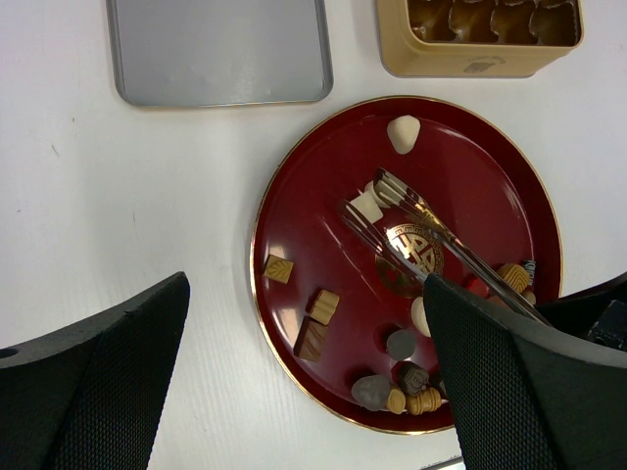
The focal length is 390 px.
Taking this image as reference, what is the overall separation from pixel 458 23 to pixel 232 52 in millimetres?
218

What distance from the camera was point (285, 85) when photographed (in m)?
0.35

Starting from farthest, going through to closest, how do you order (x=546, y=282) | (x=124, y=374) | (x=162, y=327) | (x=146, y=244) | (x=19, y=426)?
(x=546, y=282)
(x=146, y=244)
(x=162, y=327)
(x=124, y=374)
(x=19, y=426)

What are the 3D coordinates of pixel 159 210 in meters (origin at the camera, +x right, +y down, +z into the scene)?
(-0.130, -0.023, 0.322)

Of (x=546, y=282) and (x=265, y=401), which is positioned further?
(x=546, y=282)

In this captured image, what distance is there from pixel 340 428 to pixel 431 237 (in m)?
0.20

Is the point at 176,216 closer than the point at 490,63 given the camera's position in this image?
Yes

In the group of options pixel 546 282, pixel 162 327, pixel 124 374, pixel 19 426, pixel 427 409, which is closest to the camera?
pixel 19 426

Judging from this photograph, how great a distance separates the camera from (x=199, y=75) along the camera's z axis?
33.3 centimetres

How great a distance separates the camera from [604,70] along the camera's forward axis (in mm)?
428

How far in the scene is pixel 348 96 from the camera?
36.3cm

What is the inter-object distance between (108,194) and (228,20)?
186 millimetres

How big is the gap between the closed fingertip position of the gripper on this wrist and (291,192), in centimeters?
20.2

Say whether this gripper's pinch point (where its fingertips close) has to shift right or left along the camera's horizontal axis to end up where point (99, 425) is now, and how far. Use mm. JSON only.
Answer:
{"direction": "left", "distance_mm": 45}

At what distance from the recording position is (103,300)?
309 millimetres

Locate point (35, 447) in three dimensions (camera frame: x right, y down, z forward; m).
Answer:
(-0.050, 0.038, 0.068)

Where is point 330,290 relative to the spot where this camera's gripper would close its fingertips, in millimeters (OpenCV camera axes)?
(18, 29, 196)

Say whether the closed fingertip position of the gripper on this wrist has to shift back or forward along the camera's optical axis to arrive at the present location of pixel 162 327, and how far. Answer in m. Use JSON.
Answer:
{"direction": "back", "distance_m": 0.027}

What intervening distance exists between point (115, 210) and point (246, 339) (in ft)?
0.50

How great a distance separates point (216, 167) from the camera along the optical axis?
0.33 meters

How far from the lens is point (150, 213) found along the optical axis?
1.050 ft

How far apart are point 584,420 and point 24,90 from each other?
0.40 m

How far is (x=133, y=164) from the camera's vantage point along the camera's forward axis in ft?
1.05

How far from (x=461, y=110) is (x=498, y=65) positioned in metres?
0.06

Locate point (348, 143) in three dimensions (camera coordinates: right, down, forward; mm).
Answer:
(31, -87, 356)

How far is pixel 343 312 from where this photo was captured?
0.35 m

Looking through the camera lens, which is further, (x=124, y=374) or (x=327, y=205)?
(x=327, y=205)
